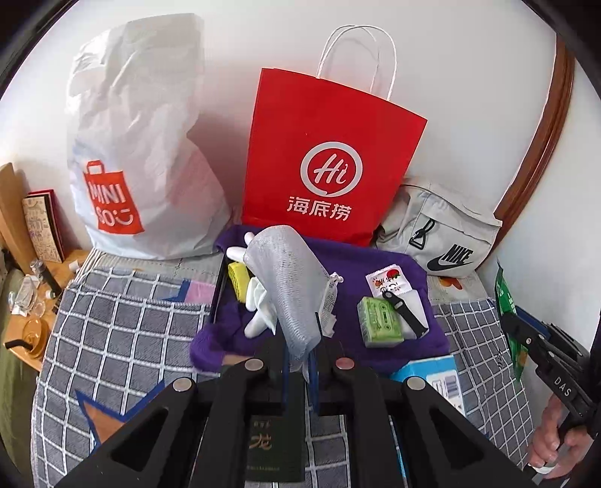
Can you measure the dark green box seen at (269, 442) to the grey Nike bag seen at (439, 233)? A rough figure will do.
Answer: 42 centimetres.
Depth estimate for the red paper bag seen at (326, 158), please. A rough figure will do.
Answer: 28 centimetres.
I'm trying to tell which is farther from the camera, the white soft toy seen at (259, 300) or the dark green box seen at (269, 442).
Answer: The white soft toy.
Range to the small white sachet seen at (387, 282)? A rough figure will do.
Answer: 36 centimetres.
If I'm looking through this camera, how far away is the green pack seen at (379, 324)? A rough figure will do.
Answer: 30 centimetres.
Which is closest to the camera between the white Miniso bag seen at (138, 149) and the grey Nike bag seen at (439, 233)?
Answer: The white Miniso bag.
